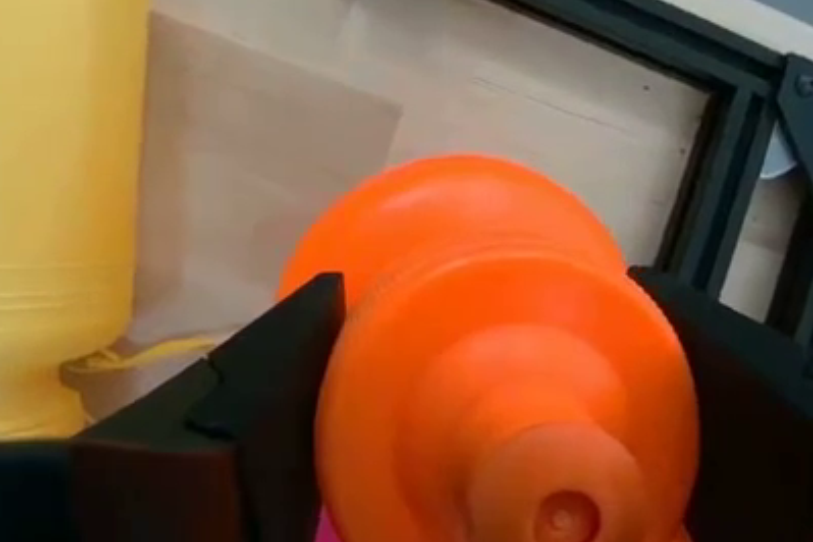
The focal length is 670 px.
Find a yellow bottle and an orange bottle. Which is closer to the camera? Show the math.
Yellow bottle: pixel (1, 121), depth ≈ 17.2 cm
Orange bottle: pixel (508, 416), depth ≈ 6.7 cm
Comparison: 6.7 < 17.2
Answer: orange bottle
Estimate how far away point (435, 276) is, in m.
0.077
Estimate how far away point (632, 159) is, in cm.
26.7
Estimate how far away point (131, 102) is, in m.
0.202
